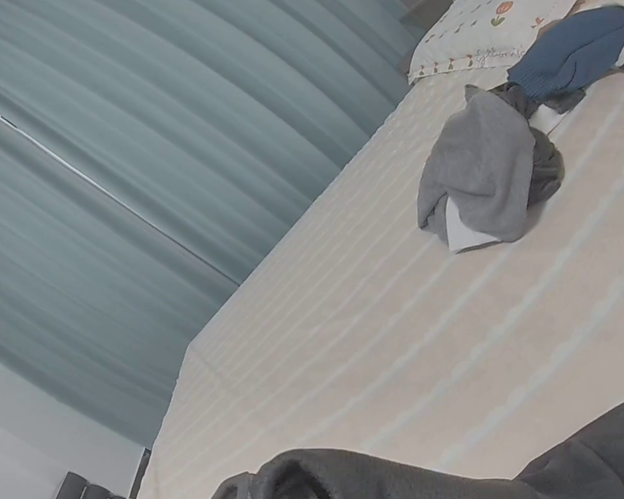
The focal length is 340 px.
Camera-to-pixel x=364, y=109 range? [m] Reply in plain English.
1.54 m, roughly.

From this vantage point, how far off is pixel x=77, y=337? [m] Reply in plain English.
That's 1.73 m.

Which one's further back, pixel x=114, y=145 or pixel x=541, y=211? Reply in plain English.
pixel x=114, y=145

Any idea how far pixel x=114, y=145 is from pixel x=143, y=429? [m] Reply in plain English.
Just about 2.00 m.

If I'm looking through this camera, how far away is pixel x=143, y=429? [m] Reply in plain English.
Maybe 2.07 m.

